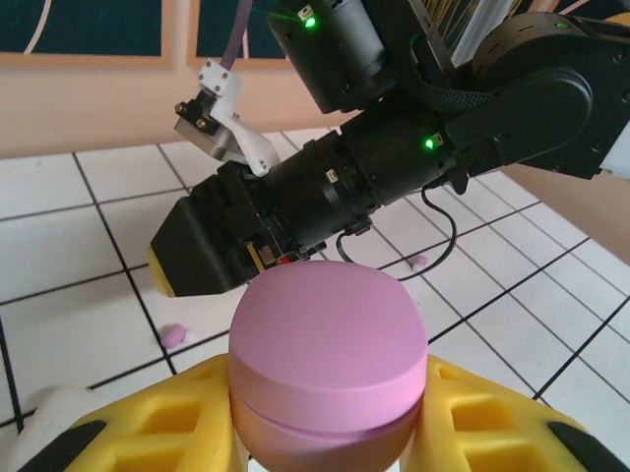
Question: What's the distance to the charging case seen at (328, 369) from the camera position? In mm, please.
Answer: 64

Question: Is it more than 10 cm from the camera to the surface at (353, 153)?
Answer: yes

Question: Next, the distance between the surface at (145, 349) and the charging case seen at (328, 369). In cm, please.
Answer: 29.5

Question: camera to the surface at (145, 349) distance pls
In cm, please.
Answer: 31.6

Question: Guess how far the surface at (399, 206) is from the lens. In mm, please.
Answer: 570

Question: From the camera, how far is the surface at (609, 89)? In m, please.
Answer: 0.162

